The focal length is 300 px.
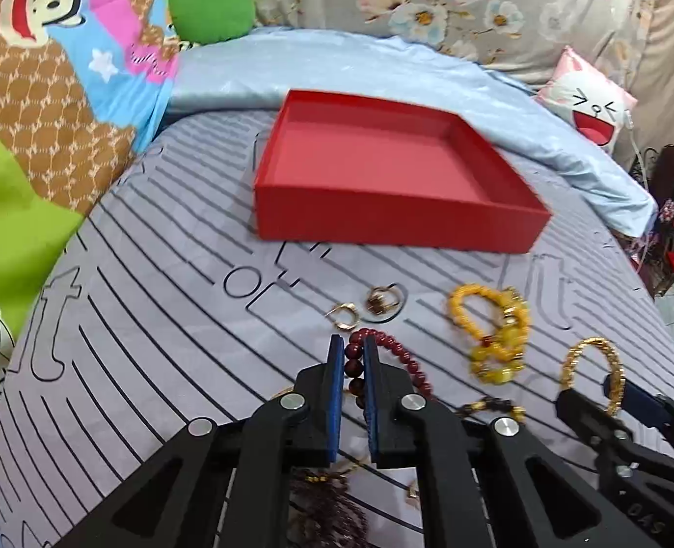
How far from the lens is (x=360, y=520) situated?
0.11 metres

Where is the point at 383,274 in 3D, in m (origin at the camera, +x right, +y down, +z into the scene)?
(0.033, 0.000, 0.212)

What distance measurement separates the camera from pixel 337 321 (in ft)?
0.60

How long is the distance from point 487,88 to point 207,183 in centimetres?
84.8

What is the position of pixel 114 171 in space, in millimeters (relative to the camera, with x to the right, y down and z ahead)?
(-261, -116, 267)

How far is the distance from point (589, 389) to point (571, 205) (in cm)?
30.9

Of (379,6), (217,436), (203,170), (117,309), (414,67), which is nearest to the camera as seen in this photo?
(217,436)

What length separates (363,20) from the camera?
821 millimetres

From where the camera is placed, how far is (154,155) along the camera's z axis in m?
0.28

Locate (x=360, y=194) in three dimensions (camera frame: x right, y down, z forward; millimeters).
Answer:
(15, -51, 189)

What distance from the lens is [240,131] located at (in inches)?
13.27

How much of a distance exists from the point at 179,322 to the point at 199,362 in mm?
31

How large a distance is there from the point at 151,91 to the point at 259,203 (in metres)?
0.36

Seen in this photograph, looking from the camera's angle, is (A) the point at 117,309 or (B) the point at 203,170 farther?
(B) the point at 203,170

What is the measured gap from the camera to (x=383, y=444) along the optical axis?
0.06m

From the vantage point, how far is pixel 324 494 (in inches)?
4.47

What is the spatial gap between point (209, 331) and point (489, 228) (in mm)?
215

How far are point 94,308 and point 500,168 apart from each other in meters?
0.39

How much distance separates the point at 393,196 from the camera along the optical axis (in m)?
0.19

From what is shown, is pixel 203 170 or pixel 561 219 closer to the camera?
pixel 203 170

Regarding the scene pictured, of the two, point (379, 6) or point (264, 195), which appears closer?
point (264, 195)

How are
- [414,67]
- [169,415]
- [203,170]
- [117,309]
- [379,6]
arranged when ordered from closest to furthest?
1. [169,415]
2. [117,309]
3. [203,170]
4. [414,67]
5. [379,6]

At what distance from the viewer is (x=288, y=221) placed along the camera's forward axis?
205 mm
